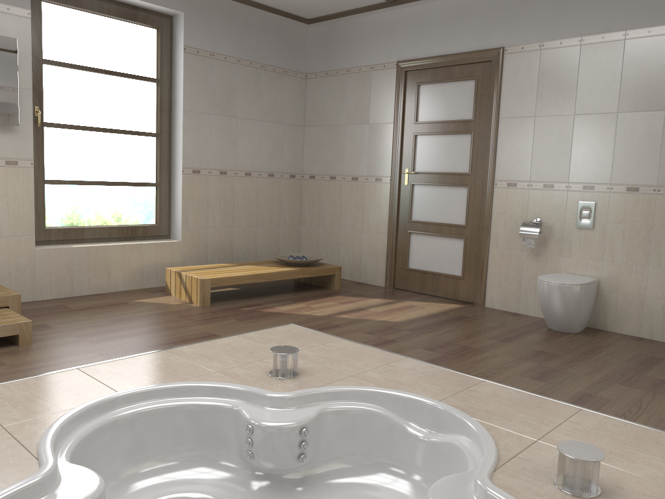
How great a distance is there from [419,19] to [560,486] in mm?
4307

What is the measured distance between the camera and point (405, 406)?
2720 mm

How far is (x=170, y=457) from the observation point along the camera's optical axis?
8.82 ft

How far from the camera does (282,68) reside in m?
5.92

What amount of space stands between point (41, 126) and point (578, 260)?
4226 mm

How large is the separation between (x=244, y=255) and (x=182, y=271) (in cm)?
119

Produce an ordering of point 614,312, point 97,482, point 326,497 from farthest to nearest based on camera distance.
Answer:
point 614,312 → point 326,497 → point 97,482

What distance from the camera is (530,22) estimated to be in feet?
14.7

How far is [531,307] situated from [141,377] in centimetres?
309

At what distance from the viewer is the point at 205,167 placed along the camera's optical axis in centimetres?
538

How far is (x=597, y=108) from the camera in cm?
418

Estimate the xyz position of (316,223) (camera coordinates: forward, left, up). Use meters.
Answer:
(6.20, 0.17, 0.28)

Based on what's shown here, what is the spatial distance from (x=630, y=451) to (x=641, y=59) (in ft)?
9.42

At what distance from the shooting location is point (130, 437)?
257 cm

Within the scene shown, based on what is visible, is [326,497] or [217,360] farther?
[217,360]

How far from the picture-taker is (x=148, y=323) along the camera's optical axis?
387cm

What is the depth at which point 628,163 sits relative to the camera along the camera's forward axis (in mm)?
4059

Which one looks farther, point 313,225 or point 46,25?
point 313,225

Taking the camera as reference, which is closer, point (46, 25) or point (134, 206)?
point (46, 25)

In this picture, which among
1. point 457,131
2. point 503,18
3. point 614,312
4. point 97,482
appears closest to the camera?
point 97,482

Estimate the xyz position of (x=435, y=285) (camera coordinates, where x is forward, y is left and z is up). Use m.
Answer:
(5.23, -0.93, -0.33)

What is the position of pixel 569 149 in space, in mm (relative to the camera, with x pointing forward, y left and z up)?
(4329, -1784, 749)

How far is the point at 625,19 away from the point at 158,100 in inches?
149
